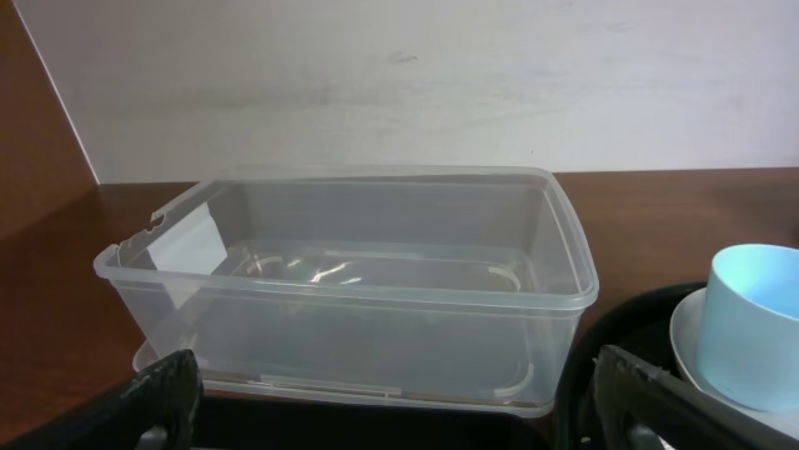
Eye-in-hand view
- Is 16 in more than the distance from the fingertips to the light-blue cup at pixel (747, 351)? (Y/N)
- Y
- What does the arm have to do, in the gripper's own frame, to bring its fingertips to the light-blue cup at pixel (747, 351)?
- right 8.0 in, then down 3.9 in, then forward 4.3 in
